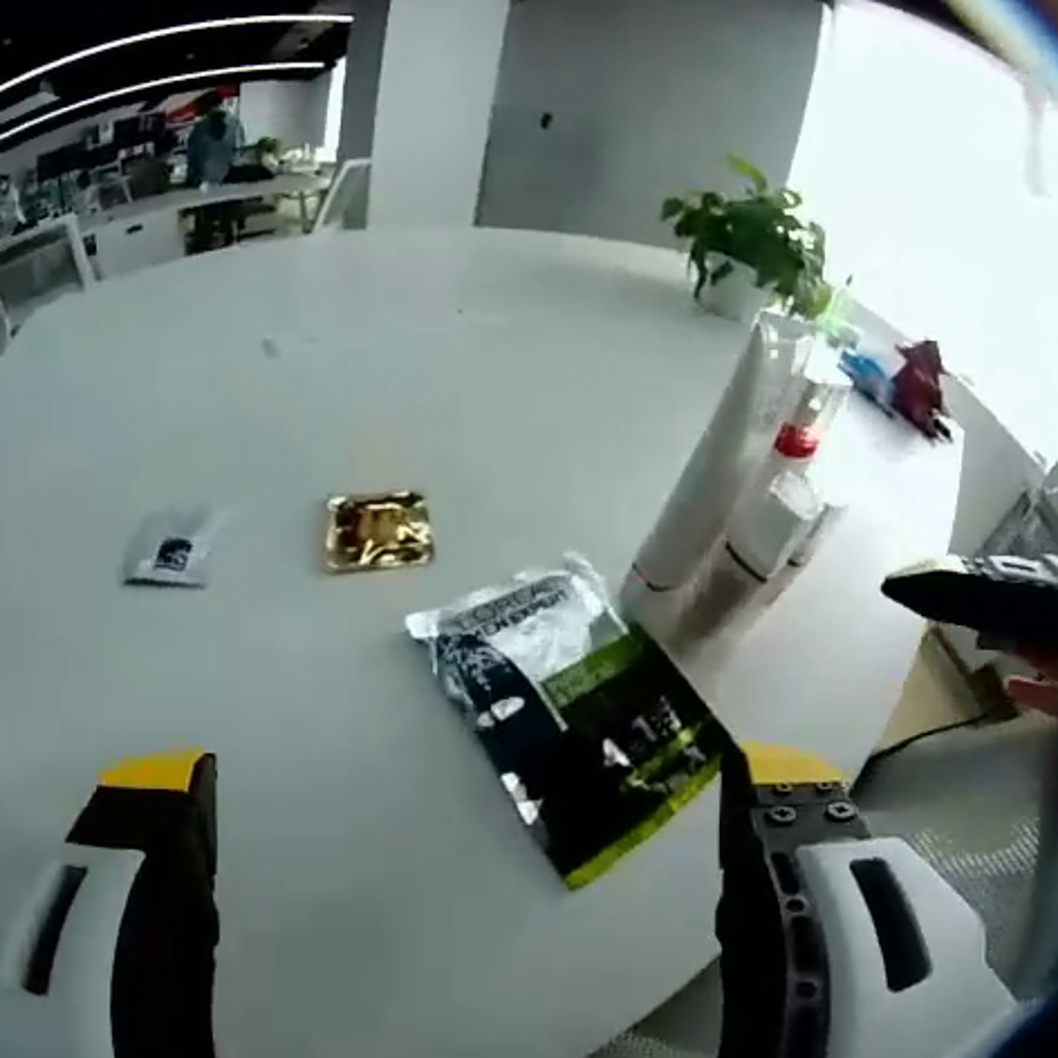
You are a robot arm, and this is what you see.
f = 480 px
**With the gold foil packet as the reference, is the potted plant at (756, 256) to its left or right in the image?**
right

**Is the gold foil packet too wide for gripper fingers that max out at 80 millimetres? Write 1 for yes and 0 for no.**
0

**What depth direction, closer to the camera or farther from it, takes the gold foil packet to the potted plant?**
farther

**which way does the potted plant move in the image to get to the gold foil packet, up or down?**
down

